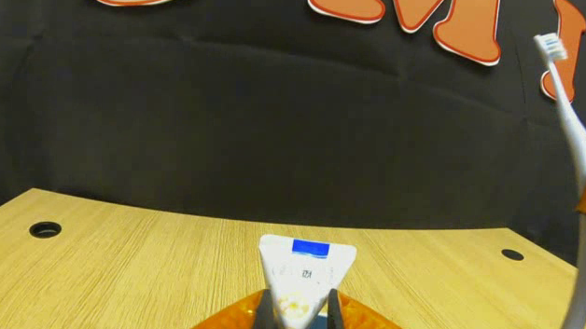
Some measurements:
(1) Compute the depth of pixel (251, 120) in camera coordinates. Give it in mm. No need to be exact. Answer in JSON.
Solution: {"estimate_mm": 498}
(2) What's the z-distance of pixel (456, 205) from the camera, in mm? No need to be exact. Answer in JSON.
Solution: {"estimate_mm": 614}
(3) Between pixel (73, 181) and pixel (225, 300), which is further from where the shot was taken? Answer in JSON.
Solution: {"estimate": "pixel (73, 181)"}
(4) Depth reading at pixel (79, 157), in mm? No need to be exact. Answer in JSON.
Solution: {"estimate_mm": 485}
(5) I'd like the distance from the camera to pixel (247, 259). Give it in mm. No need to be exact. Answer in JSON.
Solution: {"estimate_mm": 429}
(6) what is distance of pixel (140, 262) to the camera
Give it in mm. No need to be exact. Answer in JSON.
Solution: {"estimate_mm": 360}
